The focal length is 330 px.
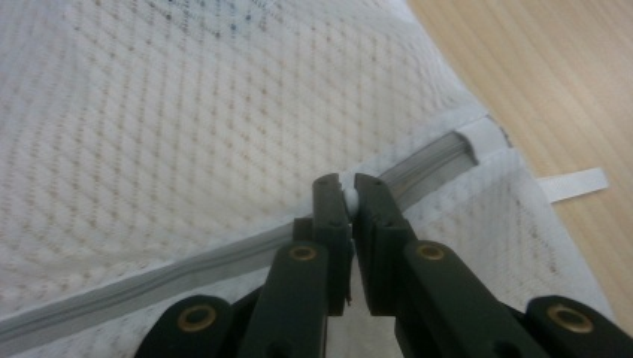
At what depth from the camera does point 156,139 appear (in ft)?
0.43

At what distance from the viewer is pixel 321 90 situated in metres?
0.14

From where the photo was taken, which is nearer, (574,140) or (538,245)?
(538,245)

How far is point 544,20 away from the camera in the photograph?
0.17 m

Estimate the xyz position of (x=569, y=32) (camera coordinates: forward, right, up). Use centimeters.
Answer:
(16.6, 13.1, 7.6)

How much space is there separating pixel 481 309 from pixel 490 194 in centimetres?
8.2

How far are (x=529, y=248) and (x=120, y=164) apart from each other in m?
0.16

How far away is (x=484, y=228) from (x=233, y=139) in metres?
0.10

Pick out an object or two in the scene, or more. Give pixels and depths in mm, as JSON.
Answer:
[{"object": "white fabric tag", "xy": [572, 184], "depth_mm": 143}]

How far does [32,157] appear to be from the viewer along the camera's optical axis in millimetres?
126

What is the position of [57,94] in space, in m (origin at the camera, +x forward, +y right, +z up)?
(0.134, -0.107, 0.036)

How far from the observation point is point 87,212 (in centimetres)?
12.4

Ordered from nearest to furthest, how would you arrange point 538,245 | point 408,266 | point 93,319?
1. point 408,266
2. point 93,319
3. point 538,245

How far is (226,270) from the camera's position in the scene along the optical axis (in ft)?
0.34

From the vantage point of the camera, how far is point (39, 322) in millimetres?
93

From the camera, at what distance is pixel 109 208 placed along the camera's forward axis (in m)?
0.13

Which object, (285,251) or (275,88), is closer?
(285,251)

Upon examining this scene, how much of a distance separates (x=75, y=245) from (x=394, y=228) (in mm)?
121
